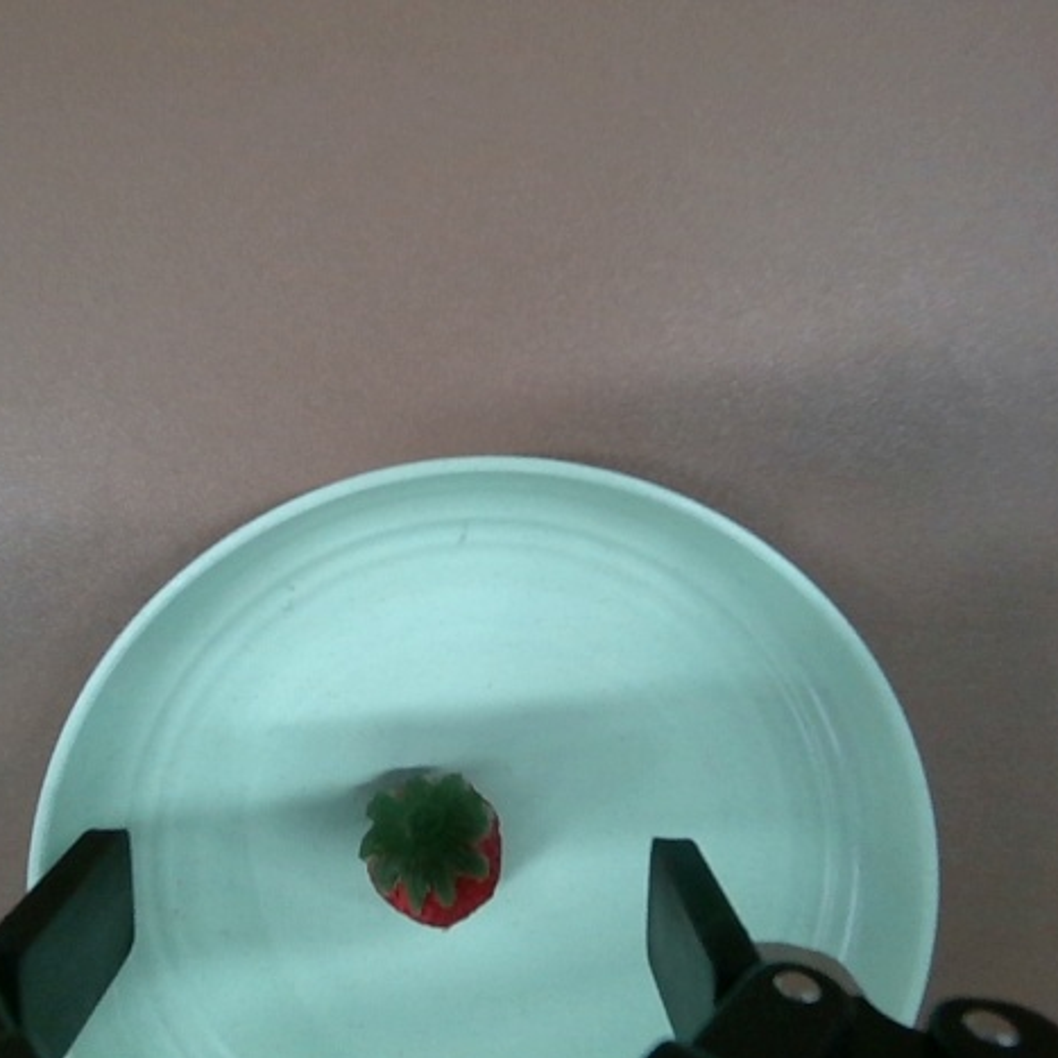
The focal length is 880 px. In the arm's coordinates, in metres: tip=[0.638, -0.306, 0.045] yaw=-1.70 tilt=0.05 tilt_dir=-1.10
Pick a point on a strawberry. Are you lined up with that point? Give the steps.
Strawberry: at (431, 843)
Spot straight below the gripper: (394, 838)
Error right in the image ≈ 0.008 m
Error up in the image ≈ -0.001 m
Image right, in the arm's axes = (cos(yaw), sin(yaw)) = (cos(-1.70), sin(-1.70)) = (-0.129, -0.992)
Image up, in the arm's axes = (-sin(yaw), cos(yaw)) = (0.992, -0.129)
Move = error right × image right + error up × image up = 0.008 × (-0.129, -0.992) + (-0.001) × (0.992, -0.129) = (-0.002, -0.008) m
New position = tip + move = (0.638, -0.306) + (-0.002, -0.008) = (0.636, -0.314) m
Length of the move = √((-0.002)² + (-0.008)²) = 0.008 m
Lined up (within 0.02 m)? 0.008 < 0.02, so yes
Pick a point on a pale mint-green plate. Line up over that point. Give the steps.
Pale mint-green plate: at (558, 633)
Spot straight below the gripper: (394, 838)
Error right in the image ≈ 0.038 m
Error up in the image ≈ 0.040 m
Image right, in the arm's axes = (cos(yaw), sin(yaw)) = (cos(-1.70), sin(-1.70)) = (-0.129, -0.992)
Image up, in the arm's axes = (-sin(yaw), cos(yaw)) = (0.992, -0.129)
Move = error right × image right + error up × image up = 0.038 × (-0.129, -0.992) + 0.040 × (0.992, -0.129) = (0.035, -0.043) m
New position = tip + move = (0.638, -0.306) + (0.035, -0.043) = (0.673, -0.349) m
Length of the move = √(0.035² + (-0.043)²) = 0.055 m
Lined up to begin with (within 0.02 m)? 0.055 ≥ 0.02, so no
